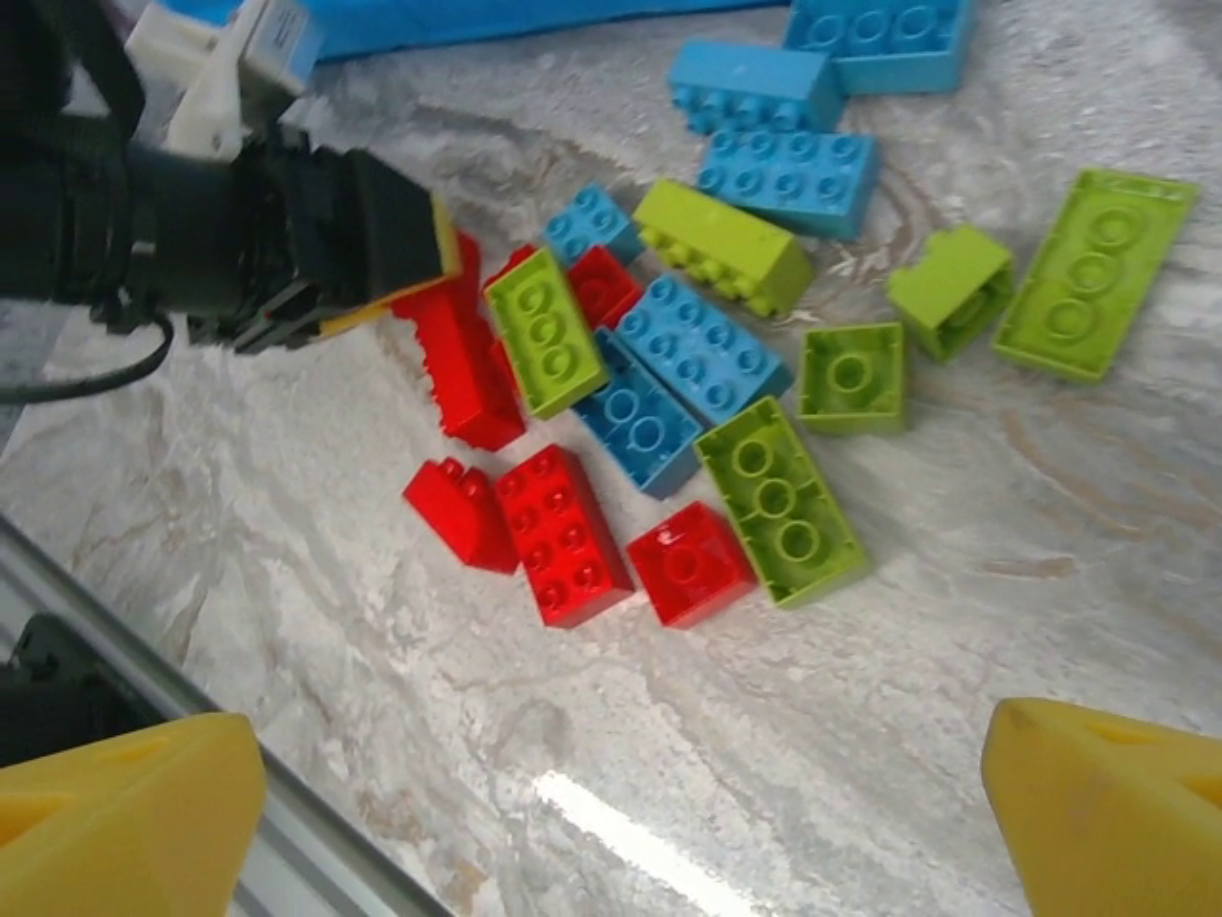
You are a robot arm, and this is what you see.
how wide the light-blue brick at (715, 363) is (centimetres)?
3.2 cm.

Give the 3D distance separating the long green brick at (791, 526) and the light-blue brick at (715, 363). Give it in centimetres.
6.6 cm.

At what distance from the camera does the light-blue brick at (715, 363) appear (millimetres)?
268 mm.

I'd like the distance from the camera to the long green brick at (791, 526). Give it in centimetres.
23.9 cm.

